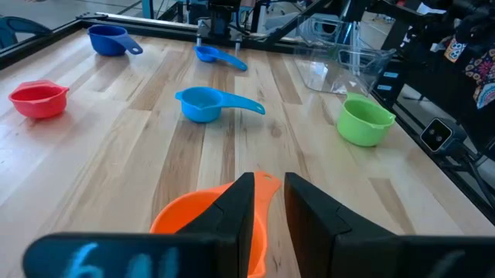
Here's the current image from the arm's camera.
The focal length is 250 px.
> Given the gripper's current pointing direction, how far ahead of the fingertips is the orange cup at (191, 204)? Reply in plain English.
Something like 0.092 m.
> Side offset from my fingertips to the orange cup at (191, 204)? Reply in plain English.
0.061 m to the left to line up with the orange cup at (191, 204).
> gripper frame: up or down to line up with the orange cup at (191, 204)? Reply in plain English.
In the end effector's frame, the vertical direction toward the orange cup at (191, 204) is down.
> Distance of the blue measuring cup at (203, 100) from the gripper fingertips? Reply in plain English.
Approximately 0.319 m.
